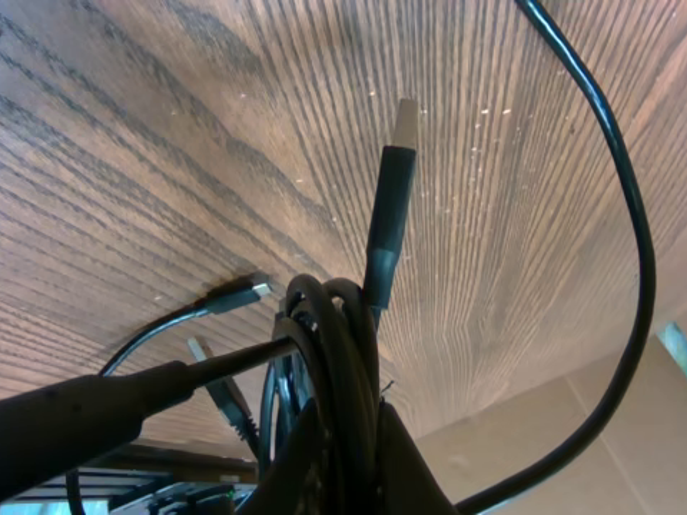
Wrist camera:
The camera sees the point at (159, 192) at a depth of 0.152 m.
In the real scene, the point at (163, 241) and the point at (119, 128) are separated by 0.054 m, point to point.
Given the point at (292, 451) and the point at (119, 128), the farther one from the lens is the point at (119, 128).
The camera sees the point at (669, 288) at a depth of 0.585 m.
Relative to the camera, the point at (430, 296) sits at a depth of 0.313 m.
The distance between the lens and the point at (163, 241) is 0.173 m.
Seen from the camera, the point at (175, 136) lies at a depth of 0.136 m.
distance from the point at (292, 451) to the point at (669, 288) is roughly 0.672 m
